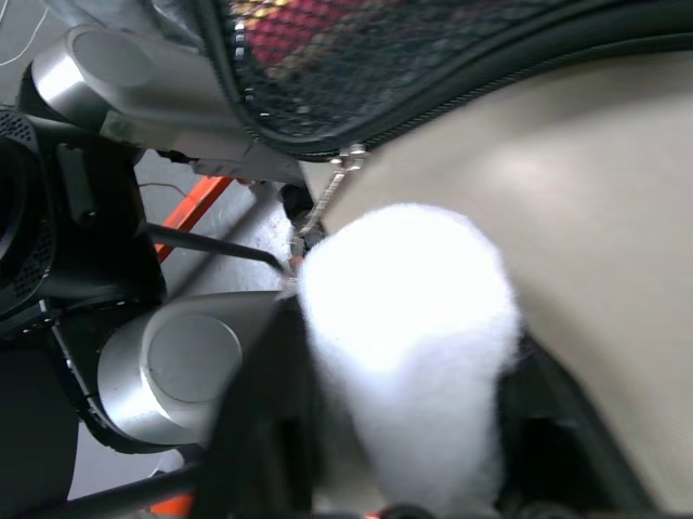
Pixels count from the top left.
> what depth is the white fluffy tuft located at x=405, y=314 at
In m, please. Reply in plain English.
The scene depth at the white fluffy tuft located at x=405, y=314 is 0.065 m.
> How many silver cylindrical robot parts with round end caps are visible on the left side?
There are two silver cylindrical parts.
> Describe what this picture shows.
A fuzzy white object is held in front of a beige surface, with a black zippered mesh pouch above it and silver and black robot parts to the left.
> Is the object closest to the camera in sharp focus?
No, the closest object is blurry and its top is overexposed.
